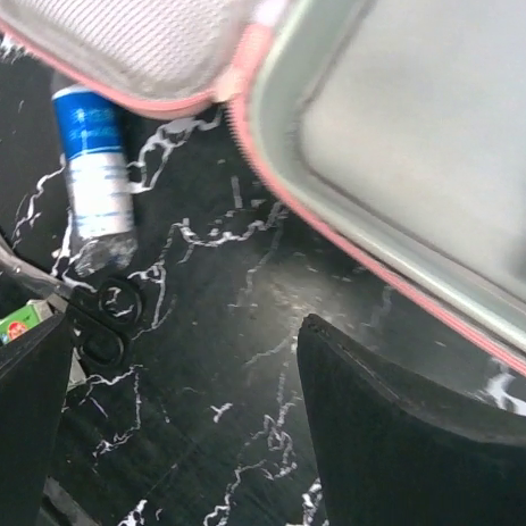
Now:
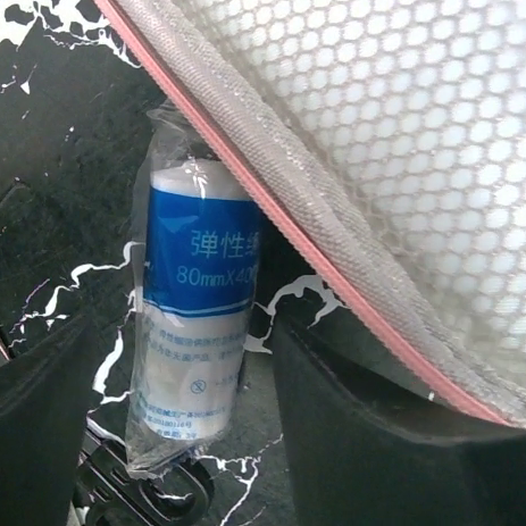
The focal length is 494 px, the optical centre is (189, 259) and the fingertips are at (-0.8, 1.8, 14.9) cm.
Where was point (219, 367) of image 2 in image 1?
[109, 184]
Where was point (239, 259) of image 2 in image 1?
[101, 122]
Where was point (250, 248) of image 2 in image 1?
[106, 115]
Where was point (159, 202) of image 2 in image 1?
[59, 104]
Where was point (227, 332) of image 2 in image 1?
[108, 163]
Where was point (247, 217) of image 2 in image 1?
[97, 100]
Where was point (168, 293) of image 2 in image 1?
[71, 148]
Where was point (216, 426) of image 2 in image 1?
[117, 224]
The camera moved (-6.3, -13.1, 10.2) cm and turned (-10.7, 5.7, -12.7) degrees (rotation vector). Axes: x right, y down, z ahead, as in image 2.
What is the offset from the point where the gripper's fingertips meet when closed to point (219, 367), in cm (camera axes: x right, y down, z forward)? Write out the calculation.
Same point in image 1: (109, 184)
Lens distortion: small
Without the rotation = (109, 184) rotated by (10.7, -5.7, 12.7) degrees = (83, 61)
Shift in y = 61 - 367 = -306 px
Pixels from centre = 61 - 259 = -198 px
Depth = (focal length * move down - pixels from centre * move ahead) / shift = (494 * (-13.1) - (-198) * 10.2) / (-306) = (-6471.4 - (-2019.6)) / (-306) = -4451.8 / (-306) = 14.5 cm
Right of the camera = (x - centre x) * depth / focal length = (219 - 189) * 14.5 / 494 = 0.9 cm
Down from the camera = (y - centre y) * depth / focal length = (367 - 259) * 14.5 / 494 = 3.2 cm
From the fingertips = (right, down, depth) - fingertips = (0.9, 3.2, 14.5) - (-0.8, 1.8, 14.9) = (1.7, 1.4, -0.4) cm
Between the fingers? yes
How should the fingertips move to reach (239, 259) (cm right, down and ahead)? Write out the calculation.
Same point in image 1: (101, 122)
Lens distortion: small
Without the rotation = (101, 122) rotated by (10.7, -5.7, 12.7) degrees = (87, -12)
Shift in y = -12 - 259 = -271 px
Pixels from centre = -12 - 259 = -271 px
Depth = (focal length * move down - pixels from centre * move ahead) / shift = (494 * (-13.1) - (-271) * 10.2) / (-271) = (-6471.4 - (-2764.2)) / (-271) = -3707.2 / (-271) = 13.7 cm
Right of the camera = (x - centre x) * depth / focal length = (239 - 189) * 13.7 / 494 = 1.4 cm
Down from the camera = (y - centre y) * depth / focal length = (259 - 259) * 13.7 / 494 = 0.0 cm
From the fingertips = (right, down, depth) - fingertips = (1.4, 0.0, 13.7) - (-0.8, 1.8, 14.9) = (2.2, -1.8, -1.2) cm
Between the fingers? no
